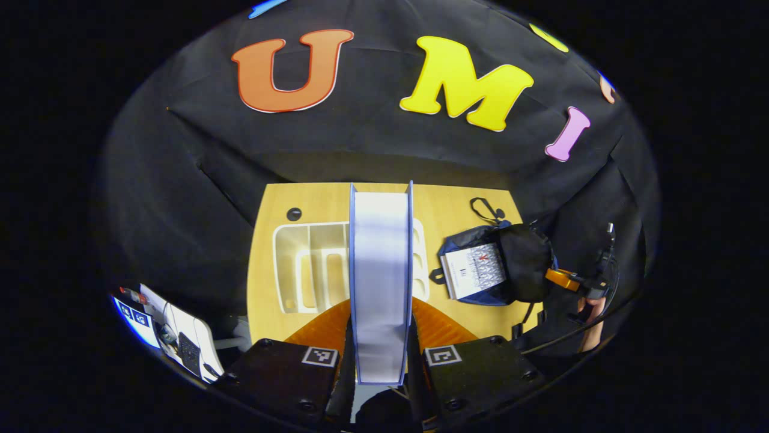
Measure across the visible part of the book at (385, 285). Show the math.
True size ~ 4.1 cm
Opposite edges: (349, 285), (412, 285)
Size in the image = 412 - 349 = 63 px
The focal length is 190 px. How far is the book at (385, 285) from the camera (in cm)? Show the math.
Distance = focal length * true size / size in the image = 190 * 4.1 / 63 = 12.4 cm
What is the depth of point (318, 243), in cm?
48.4
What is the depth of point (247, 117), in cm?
32.5
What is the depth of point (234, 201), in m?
0.63
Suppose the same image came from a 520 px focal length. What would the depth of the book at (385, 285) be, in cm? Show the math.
Distance = focal length * true size / size in the image = 520 * 4.1 / 63 = 33.8 cm
